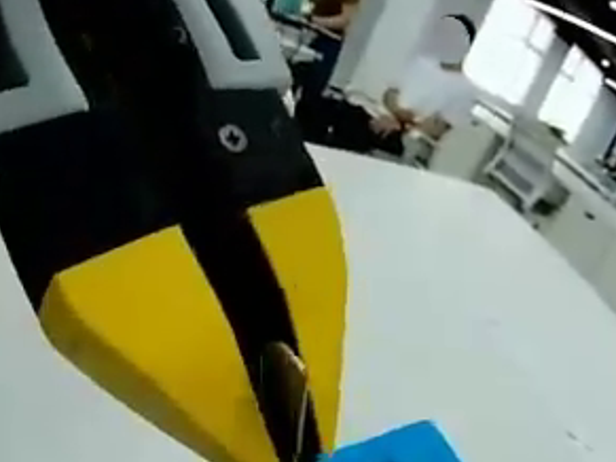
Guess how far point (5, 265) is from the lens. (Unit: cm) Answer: The distance between the lens and point (5, 265) is 33.4 cm.
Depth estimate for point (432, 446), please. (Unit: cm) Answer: Along the camera's viewing axis, point (432, 446) is 30.0 cm out.
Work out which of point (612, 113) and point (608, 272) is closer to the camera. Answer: Comparing point (612, 113) with point (608, 272), the nearer to the camera is point (608, 272).
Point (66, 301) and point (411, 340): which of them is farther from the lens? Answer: Of point (66, 301) and point (411, 340), the one sitting further away is point (411, 340).
